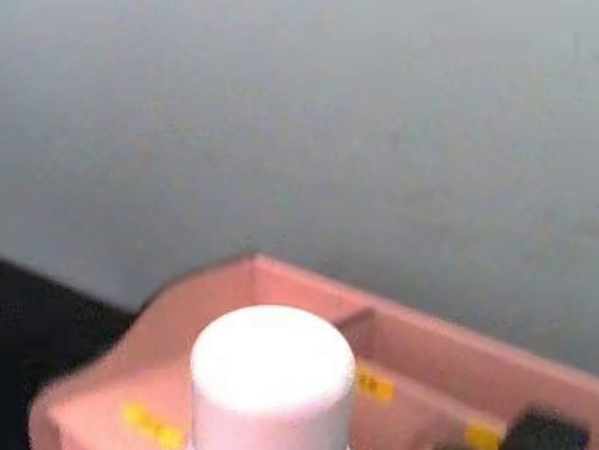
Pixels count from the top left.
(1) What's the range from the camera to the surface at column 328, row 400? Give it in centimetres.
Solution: ~12.0 centimetres
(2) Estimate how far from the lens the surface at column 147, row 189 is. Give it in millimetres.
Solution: ~638 millimetres
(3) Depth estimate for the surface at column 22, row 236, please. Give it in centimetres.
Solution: ~79.6 centimetres
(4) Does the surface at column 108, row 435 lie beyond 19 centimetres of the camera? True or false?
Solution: true
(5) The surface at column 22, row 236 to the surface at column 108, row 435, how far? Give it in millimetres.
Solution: ~514 millimetres
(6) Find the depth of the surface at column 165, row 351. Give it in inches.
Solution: ~17.1 inches
